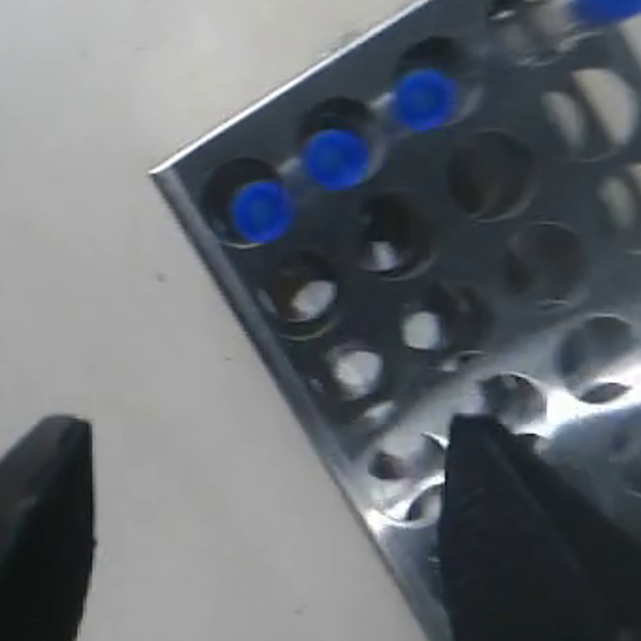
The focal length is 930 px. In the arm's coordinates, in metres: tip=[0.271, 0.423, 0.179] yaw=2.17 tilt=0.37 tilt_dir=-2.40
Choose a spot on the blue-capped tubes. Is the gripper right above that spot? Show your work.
Blue-capped tubes: at (334, 159)
Spot straight below the gripper: (286, 374)
Gap right in the picture ≈ 0.010 m
Gap up in the picture ≈ 0.048 m
Picture right, in the arm's axes = (cos(yaw), sin(yaw)) = (cos(2.17), sin(2.17)) = (-0.564, 0.826)
Picture up, in the arm's axes = (-sin(yaw), cos(yaw)) = (-0.826, -0.564)
Move = gap right × picture right + gap up × picture up = 0.010 × (-0.564, 0.826) + 0.048 × (-0.826, -0.564) = (-0.045, -0.019) m
Target = tip + move = (0.271, 0.423) + (-0.045, -0.019) = (0.226, 0.404) m
Distance to move = √((-0.045)² + (-0.019)²) = 0.049 m
Lined up (within 0.02 m)? 0.049 ≥ 0.02, so no
